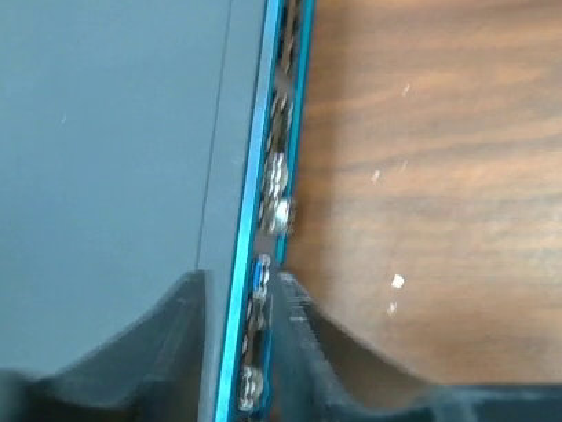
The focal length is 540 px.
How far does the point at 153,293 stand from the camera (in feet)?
0.70

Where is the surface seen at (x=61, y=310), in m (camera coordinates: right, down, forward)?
(-0.097, 0.044, 0.232)

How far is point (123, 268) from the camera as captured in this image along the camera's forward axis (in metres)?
0.22

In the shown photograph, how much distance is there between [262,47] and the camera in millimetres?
208

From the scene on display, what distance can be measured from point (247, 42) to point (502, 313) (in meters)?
0.14

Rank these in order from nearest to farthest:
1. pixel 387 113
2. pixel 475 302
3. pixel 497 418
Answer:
pixel 497 418 < pixel 475 302 < pixel 387 113

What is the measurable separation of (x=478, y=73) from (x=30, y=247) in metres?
0.21

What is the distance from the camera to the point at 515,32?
212 mm

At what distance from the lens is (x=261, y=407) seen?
0.22m

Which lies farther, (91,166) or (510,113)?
(91,166)

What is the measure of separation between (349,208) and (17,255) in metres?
0.15

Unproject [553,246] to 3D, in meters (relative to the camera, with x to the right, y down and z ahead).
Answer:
(0.097, 0.013, 0.199)

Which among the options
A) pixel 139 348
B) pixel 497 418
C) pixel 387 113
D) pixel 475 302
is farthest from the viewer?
pixel 387 113

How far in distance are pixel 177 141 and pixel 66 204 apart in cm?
6.3

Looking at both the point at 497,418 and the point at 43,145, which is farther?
the point at 43,145

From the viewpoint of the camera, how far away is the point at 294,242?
23.9cm

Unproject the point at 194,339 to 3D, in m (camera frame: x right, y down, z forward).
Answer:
(-0.015, 0.022, 0.093)

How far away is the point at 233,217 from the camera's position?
0.668 feet

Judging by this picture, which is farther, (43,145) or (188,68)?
(43,145)

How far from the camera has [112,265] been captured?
0.734 ft

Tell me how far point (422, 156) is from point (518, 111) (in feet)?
0.12

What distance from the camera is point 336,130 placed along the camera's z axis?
23.7 centimetres

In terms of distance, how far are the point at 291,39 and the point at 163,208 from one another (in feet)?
0.29
